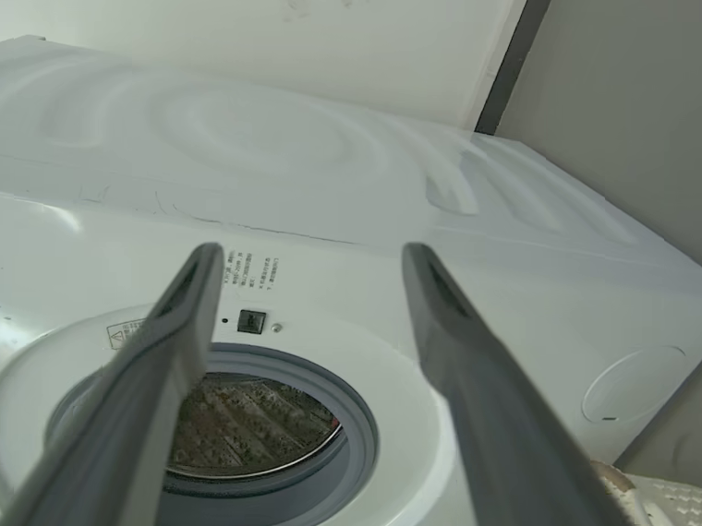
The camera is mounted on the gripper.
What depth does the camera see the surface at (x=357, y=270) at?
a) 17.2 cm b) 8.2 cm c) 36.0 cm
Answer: c
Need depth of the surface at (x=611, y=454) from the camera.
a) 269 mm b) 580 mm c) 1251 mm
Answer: b
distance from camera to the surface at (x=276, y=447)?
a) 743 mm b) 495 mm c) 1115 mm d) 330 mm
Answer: a
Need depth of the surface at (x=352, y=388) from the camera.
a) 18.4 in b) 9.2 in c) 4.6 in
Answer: a
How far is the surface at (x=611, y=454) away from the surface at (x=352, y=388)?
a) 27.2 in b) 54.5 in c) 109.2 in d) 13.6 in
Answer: d
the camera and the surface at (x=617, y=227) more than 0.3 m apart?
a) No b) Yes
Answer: b
